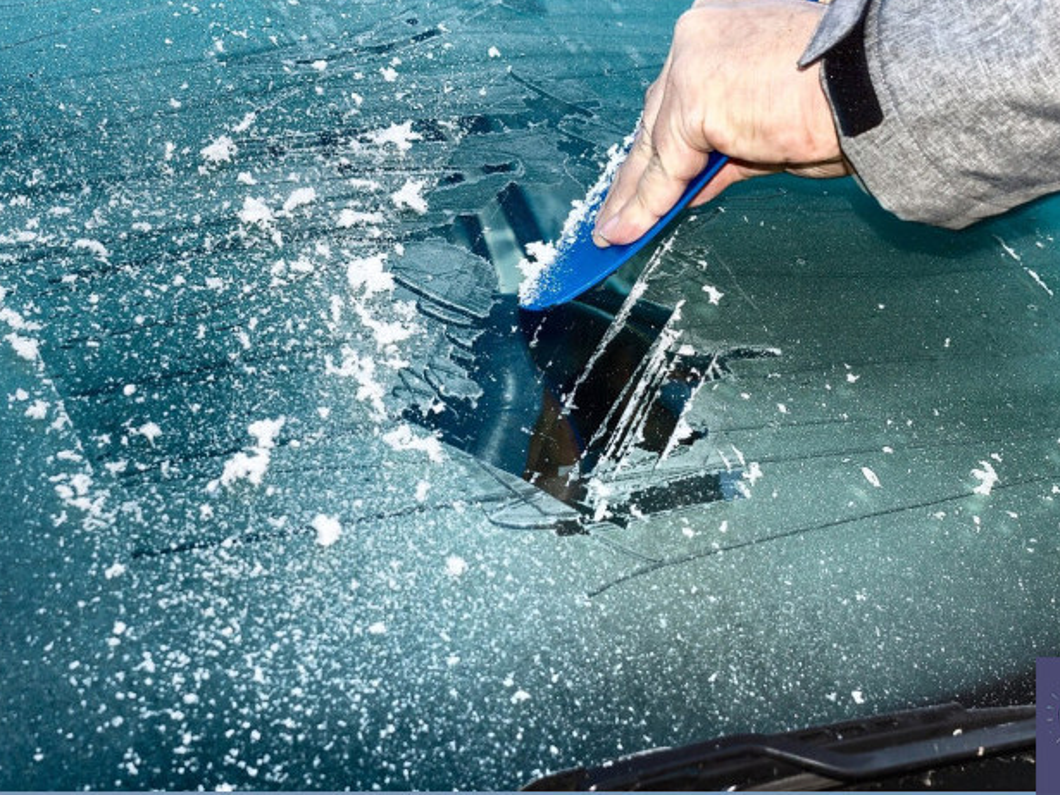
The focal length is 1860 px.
The depth of the scraper blade at pixel (595, 259) is 86.4 cm.
